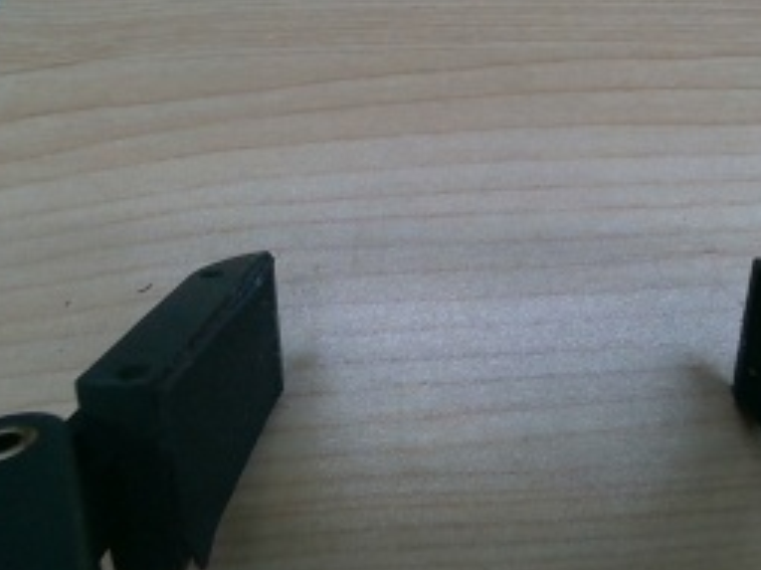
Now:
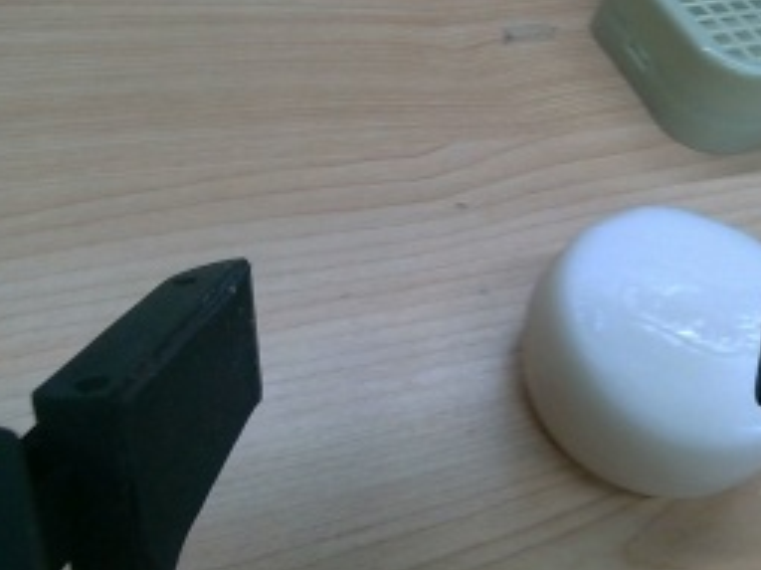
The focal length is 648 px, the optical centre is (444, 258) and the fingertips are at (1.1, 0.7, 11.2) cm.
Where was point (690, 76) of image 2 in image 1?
out of view
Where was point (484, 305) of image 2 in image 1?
out of view
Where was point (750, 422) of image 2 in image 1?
out of view
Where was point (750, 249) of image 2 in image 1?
out of view
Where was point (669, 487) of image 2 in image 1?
out of view
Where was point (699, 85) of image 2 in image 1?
out of view
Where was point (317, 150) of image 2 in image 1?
[650, 35]
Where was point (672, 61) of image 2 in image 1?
out of view
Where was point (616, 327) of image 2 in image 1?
out of view
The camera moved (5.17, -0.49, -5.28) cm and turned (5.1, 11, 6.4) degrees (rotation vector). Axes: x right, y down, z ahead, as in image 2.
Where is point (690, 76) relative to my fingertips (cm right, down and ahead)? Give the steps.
Same point in image 1: out of view, so can't triangulate
Depth ≈ 20.5 cm
Right of the camera = (x - centre x) · depth / focal length = (690 - 444) · 20.5 / 648 = 7.8 cm
Down from the camera = (y - centre y) · depth / focal length = (76 - 258) · 20.5 / 648 = -5.8 cm
From the fingertips = (right, down, depth) - fingertips = (7.8, -5.8, 20.5) - (1.1, 0.7, 11.2) = (6.7, -6.5, 9.3) cm
Between the fingers? no
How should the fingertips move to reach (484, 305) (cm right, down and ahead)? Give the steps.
Same point in image 1: out of view, so can't triangulate
Depth ≈ 17.9 cm
Right of the camera = (x - centre x) · depth / focal length = (484 - 444) · 17.9 / 648 = 1.1 cm
Down from the camera = (y - centre y) · depth / focal length = (305 - 258) · 17.9 / 648 = 1.3 cm
From the fingertips = (right, down, depth) - fingertips = (1.1, 1.3, 17.9) - (1.1, 0.7, 11.2) = (0.0, 0.6, 6.7) cm
Between the fingers? no
